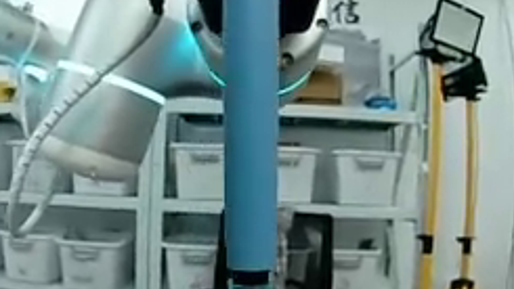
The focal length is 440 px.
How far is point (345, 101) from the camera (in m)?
2.33
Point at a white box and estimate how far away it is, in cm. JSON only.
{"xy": [366, 172], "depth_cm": 182.4}
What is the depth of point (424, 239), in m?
1.71
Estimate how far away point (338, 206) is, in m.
1.83
